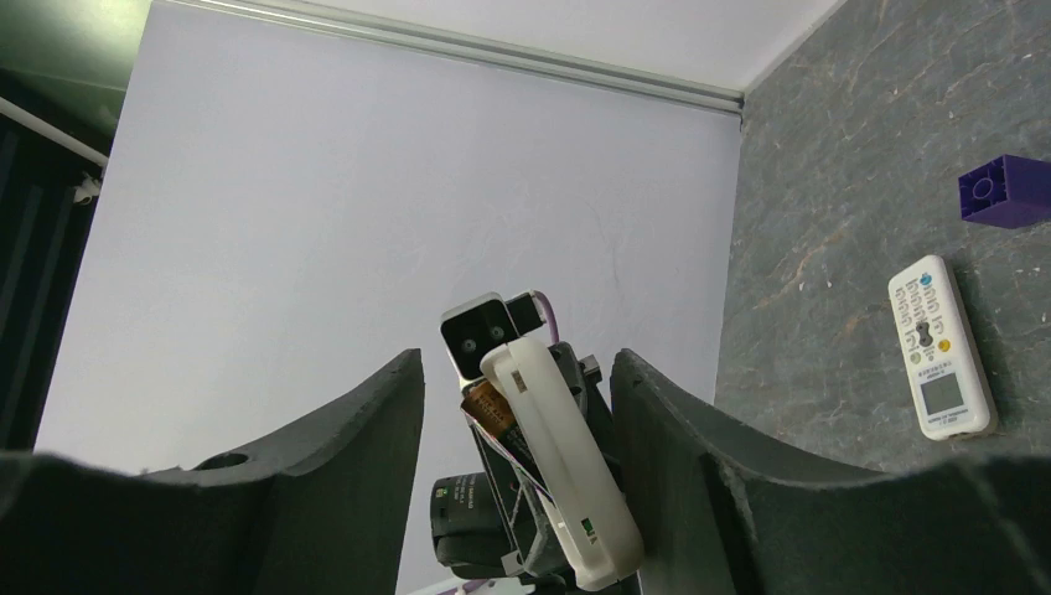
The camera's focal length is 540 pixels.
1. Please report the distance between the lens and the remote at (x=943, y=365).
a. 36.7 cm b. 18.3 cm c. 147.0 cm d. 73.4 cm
a.
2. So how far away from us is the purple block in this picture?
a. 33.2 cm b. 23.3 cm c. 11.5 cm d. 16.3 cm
a.
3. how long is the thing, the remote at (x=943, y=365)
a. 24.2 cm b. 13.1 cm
b.
